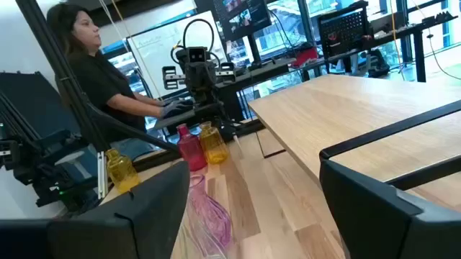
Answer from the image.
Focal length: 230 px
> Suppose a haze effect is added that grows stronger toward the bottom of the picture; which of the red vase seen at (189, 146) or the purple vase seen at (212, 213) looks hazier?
The purple vase.
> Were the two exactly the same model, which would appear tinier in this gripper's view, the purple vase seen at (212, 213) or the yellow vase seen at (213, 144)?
The yellow vase.
